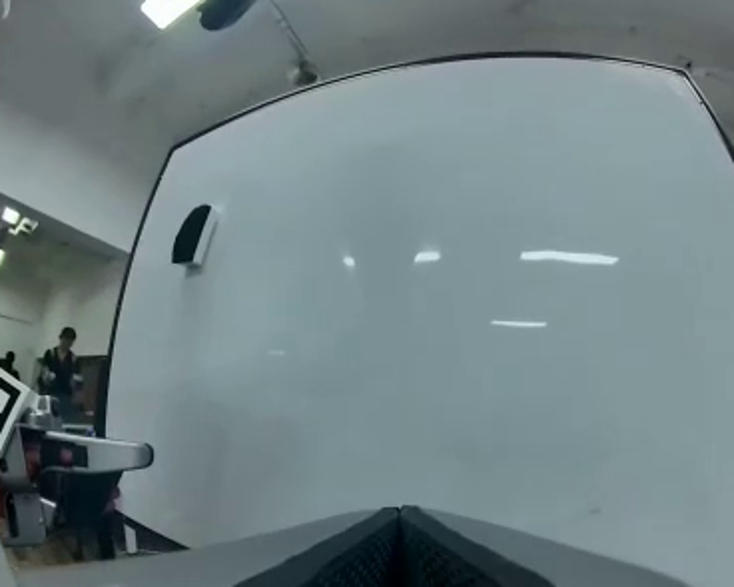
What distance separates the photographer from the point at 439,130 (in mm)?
467

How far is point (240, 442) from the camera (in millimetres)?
390

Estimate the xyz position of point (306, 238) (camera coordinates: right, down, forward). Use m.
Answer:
(-0.093, -0.086, 0.472)

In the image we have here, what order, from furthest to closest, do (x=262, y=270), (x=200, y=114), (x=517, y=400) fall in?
(x=200, y=114) > (x=262, y=270) > (x=517, y=400)

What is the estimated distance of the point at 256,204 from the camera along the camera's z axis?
54.5 cm

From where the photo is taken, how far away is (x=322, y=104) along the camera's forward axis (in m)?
0.599

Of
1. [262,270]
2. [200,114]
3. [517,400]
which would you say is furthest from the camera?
[200,114]

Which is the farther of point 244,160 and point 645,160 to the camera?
point 244,160

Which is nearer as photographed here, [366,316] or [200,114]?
[366,316]

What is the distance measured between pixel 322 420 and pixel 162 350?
371 millimetres

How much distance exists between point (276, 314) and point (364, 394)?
0.183 metres

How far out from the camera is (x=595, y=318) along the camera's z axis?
0.982 ft

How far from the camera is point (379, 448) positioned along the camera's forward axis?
1.061 feet

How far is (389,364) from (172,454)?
41.9cm

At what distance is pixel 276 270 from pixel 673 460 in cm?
59.3

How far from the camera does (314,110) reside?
23.54 inches

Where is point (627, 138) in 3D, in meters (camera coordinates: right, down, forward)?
(0.393, -0.269, 0.367)

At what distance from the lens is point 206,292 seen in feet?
1.693

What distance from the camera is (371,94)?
557mm

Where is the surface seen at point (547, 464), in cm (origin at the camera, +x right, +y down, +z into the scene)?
(19.9, 18.1, 25.9)

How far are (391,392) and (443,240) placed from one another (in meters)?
0.208

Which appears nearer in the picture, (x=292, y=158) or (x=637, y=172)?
(x=637, y=172)

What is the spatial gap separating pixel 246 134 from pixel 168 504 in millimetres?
763
